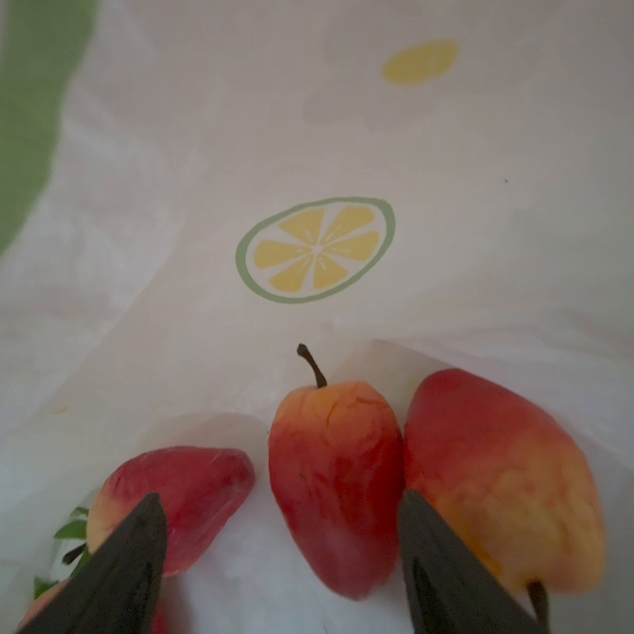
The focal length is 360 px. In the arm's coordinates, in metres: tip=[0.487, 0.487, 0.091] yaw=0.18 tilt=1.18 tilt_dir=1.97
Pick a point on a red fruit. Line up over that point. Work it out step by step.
Red fruit: pixel (201, 481)
Spot straight below the gripper: (330, 531)
Offset right in the picture ≈ -0.055 m
Offset up in the picture ≈ 0.020 m
Picture right, in the arm's axes = (cos(yaw), sin(yaw)) = (cos(0.18), sin(0.18)) = (0.984, 0.179)
Picture up, in the arm's axes = (-sin(yaw), cos(yaw)) = (-0.179, 0.984)
Move = offset right · picture right + offset up · picture up = -0.055 · (0.984, 0.179) + 0.020 · (-0.179, 0.984) = (-0.058, 0.010) m
New position = tip + move = (0.487, 0.487) + (-0.058, 0.010) = (0.429, 0.497) m
Distance to move = √((-0.058)² + 0.010²) = 0.059 m
Lined up before moving (within 0.02 m)? 0.059 ≥ 0.02, so no
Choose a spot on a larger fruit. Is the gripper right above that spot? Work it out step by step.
Larger fruit: pixel (335, 432)
Spot straight below the gripper: (330, 531)
Offset right in the picture ≈ 0.008 m
Offset up in the picture ≈ 0.028 m
Picture right, in the arm's axes = (cos(yaw), sin(yaw)) = (cos(0.18), sin(0.18)) = (0.984, 0.179)
Picture up, in the arm's axes = (-sin(yaw), cos(yaw)) = (-0.179, 0.984)
Move = offset right · picture right + offset up · picture up = 0.008 · (0.984, 0.179) + 0.028 · (-0.179, 0.984) = (0.003, 0.029) m
New position = tip + move = (0.487, 0.487) + (0.003, 0.029) = (0.490, 0.516) m
Distance to move = √(0.003² + 0.029²) = 0.029 m
Lined up (within 0.02 m)? 0.029 ≥ 0.02, so no
